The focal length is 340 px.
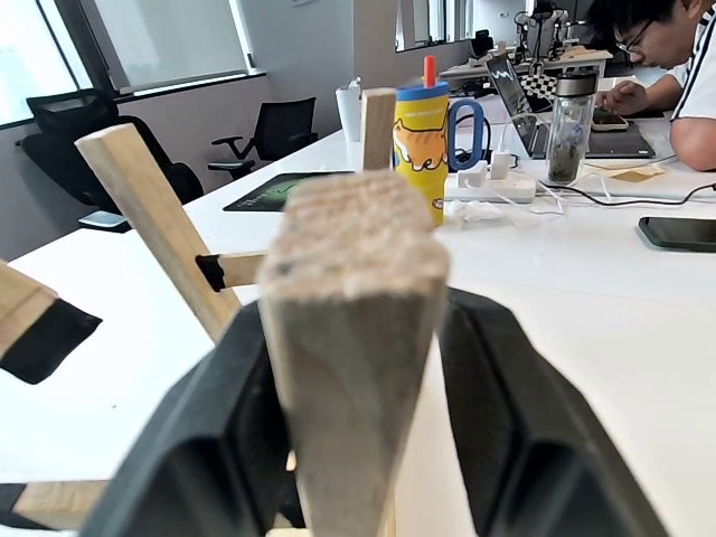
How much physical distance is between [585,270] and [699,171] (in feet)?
1.44

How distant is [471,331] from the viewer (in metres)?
0.07

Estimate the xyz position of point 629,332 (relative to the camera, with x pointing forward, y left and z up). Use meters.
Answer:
(0.325, -0.253, -0.046)

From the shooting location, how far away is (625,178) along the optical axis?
624mm

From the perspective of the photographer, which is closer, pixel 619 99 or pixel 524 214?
pixel 524 214

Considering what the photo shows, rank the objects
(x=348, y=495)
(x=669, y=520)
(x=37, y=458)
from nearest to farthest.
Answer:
(x=348, y=495)
(x=669, y=520)
(x=37, y=458)

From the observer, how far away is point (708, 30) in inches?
23.67

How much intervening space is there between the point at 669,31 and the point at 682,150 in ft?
1.07

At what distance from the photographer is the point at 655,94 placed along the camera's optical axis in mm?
948

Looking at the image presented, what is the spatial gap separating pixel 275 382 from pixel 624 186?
0.74m

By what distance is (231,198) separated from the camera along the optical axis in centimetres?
85.4

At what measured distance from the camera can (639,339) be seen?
1.040ft

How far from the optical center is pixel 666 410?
0.842 feet

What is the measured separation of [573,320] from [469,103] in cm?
32.8

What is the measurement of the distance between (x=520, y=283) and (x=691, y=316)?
15.8 centimetres

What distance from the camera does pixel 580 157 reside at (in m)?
0.62

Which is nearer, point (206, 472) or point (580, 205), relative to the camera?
point (206, 472)

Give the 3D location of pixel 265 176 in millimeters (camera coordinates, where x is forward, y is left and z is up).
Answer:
(986, 286, 315)

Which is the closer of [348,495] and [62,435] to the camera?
[348,495]

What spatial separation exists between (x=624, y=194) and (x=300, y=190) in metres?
0.68

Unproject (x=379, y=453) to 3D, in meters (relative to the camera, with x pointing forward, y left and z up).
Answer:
(0.070, -0.003, -0.035)

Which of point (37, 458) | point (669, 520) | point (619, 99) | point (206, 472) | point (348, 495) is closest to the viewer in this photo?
point (206, 472)

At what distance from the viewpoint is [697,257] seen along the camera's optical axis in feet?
1.33
